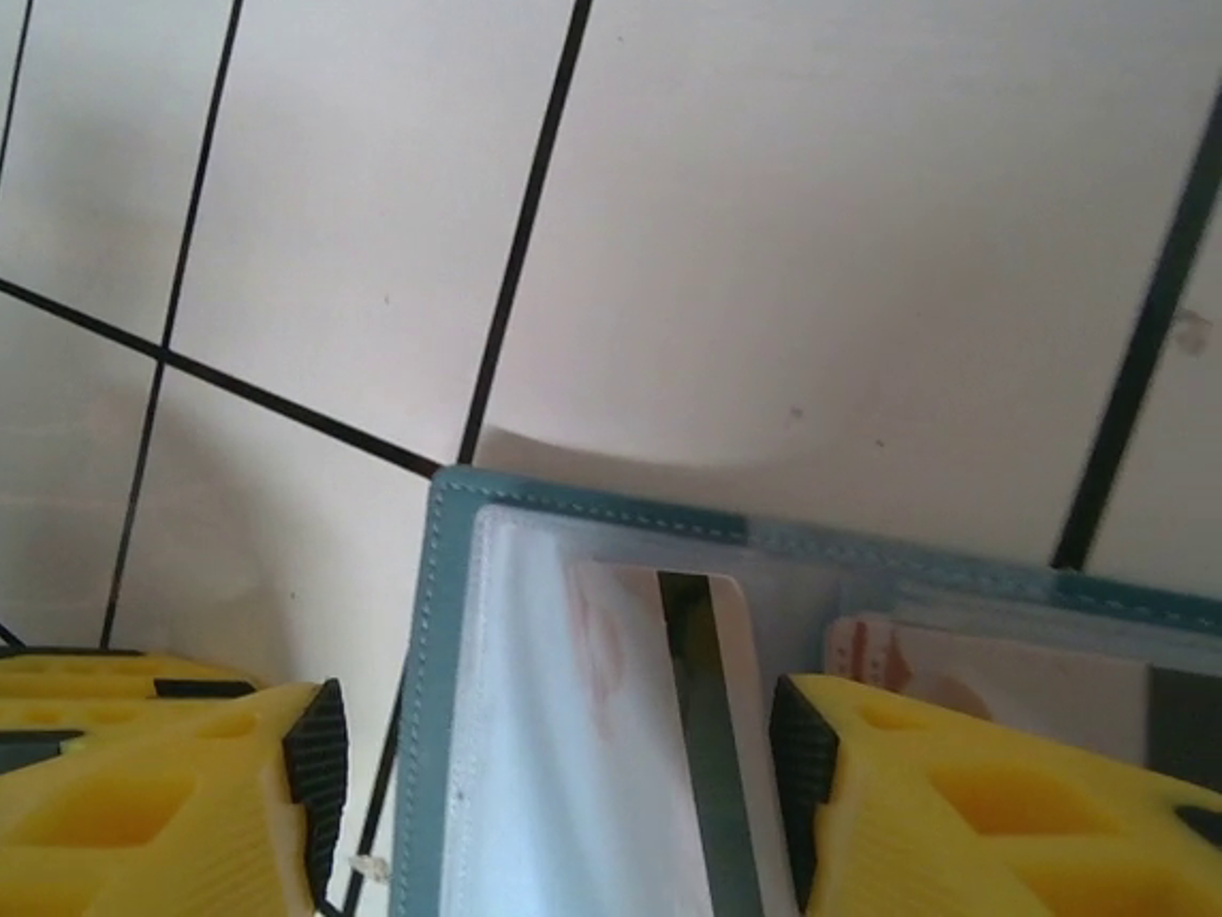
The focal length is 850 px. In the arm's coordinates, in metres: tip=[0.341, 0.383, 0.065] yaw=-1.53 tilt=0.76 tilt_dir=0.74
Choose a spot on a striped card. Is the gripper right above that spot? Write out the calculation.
Striped card: pixel (699, 712)
Where the gripper would land: (692, 661)
Error right in the picture ≈ 0.001 m
Error up in the picture ≈ -0.007 m
Picture right, in the arm's axes = (cos(yaw), sin(yaw)) = (cos(-1.53), sin(-1.53)) = (0.041, -0.999)
Picture up, in the arm's axes = (-sin(yaw), cos(yaw)) = (0.999, 0.041)
Move = error right · picture right + error up · picture up = 0.001 · (0.041, -0.999) + (-0.007) · (0.999, 0.041) = (-0.007, -0.001) m
Goal = tip + move = (0.341, 0.383) + (-0.007, -0.001) = (0.334, 0.382) m
Distance to move = √((-0.007)² + (-0.001)²) = 0.007 m
Lined up (within 0.02 m)? 0.007 < 0.02, so yes
